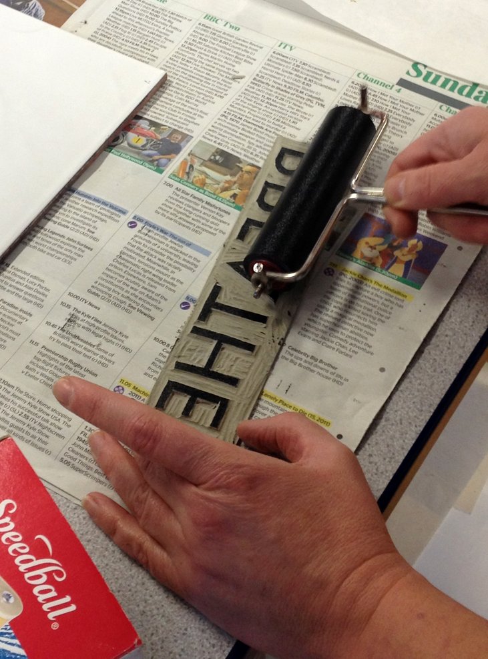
Depth estimate for the black rubber roller at [313, 191], please. Tell me briefly. 41.9 centimeters, roughly.
